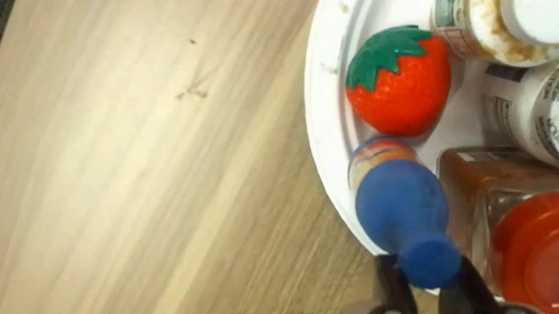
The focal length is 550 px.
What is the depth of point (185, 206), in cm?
28.2
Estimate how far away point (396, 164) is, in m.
0.195
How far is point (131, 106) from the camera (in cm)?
26.6
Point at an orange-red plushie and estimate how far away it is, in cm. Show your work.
Pixel: (399, 70)
Edges: (398, 27), (398, 135)
Span in the image = 135 - 27 = 108 px
Real span ≈ 4.3 cm
Depth = focal length × real span / span in the image = 550 × 4.3 / 108 = 21.9 cm
